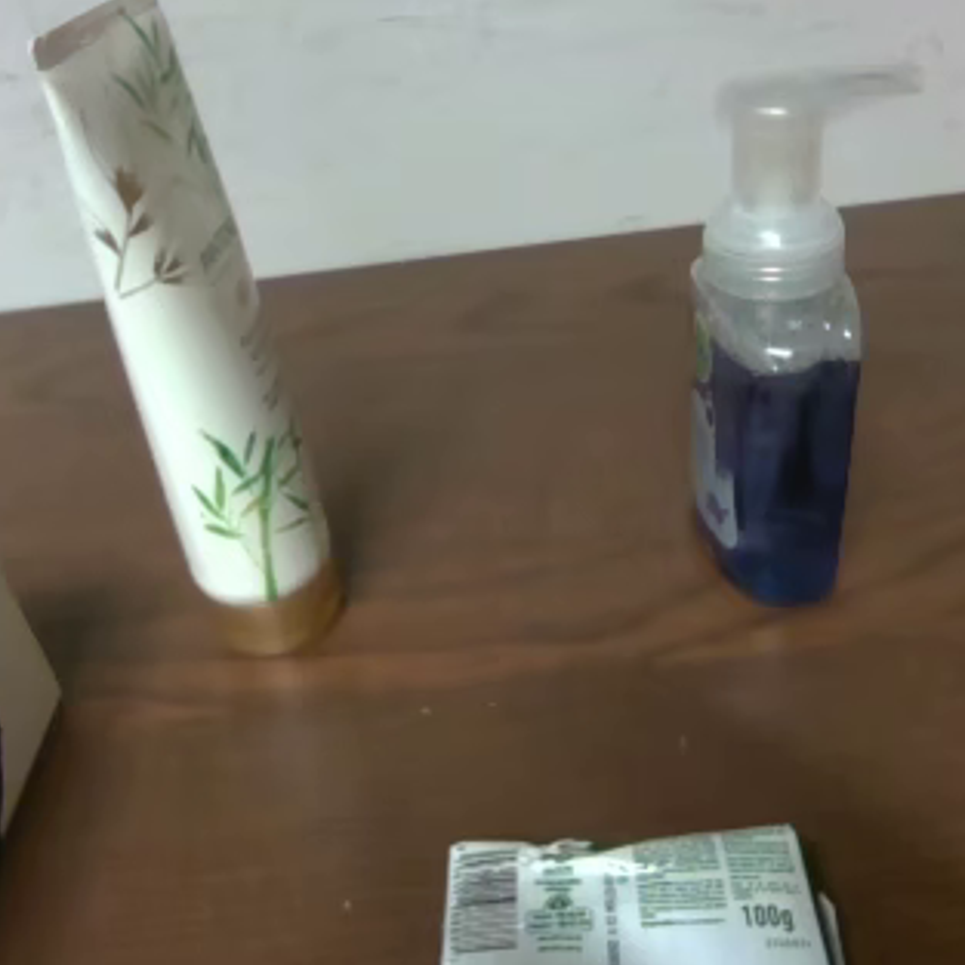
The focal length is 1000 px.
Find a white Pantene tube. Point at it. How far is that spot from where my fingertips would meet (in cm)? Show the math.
Where the fingertips would meet: pixel (488, 785), depth ≈ 9.5 cm
White Pantene tube: pixel (161, 226), depth ≈ 26.8 cm
Forward = object depth - fingertip depth = 26.8 - 9.5 = 17.3 cm
Right of the fingertips ≈ -8.8 cm
Down from the fingertips ≈ -8.6 cm
Straight-line distance = √(forward² + right² + down²) = √(17.3² + (-8.8)² + (-8.6)²) = 21.2 cm
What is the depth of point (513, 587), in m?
0.363
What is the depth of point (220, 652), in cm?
35.3
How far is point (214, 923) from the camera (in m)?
0.266
